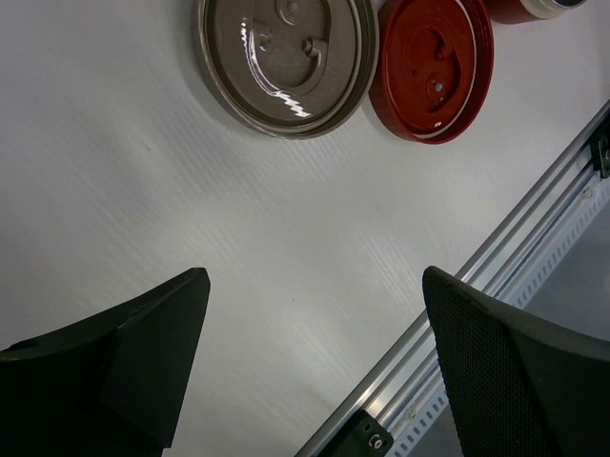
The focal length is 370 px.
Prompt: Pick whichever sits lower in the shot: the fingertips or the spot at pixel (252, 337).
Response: the spot at pixel (252, 337)

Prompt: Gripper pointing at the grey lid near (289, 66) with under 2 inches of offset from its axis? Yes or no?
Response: yes

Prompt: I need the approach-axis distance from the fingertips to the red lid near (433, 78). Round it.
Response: 8 inches

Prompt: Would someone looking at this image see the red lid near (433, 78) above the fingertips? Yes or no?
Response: yes

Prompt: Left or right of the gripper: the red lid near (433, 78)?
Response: right

